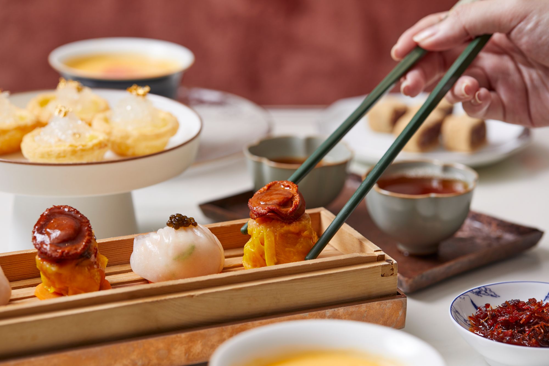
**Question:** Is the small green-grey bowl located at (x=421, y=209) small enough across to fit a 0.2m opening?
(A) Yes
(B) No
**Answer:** A

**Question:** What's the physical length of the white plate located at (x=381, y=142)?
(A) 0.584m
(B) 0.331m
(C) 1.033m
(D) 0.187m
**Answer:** D

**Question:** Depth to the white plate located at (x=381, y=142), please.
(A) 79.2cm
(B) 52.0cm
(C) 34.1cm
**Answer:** A

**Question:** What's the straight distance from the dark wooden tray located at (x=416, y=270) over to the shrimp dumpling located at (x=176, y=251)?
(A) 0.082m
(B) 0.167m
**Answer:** B

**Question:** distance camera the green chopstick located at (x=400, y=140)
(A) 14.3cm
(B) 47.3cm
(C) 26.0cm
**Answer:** B

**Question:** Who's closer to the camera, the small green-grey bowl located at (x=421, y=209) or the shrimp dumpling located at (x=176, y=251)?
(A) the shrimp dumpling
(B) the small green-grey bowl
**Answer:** A

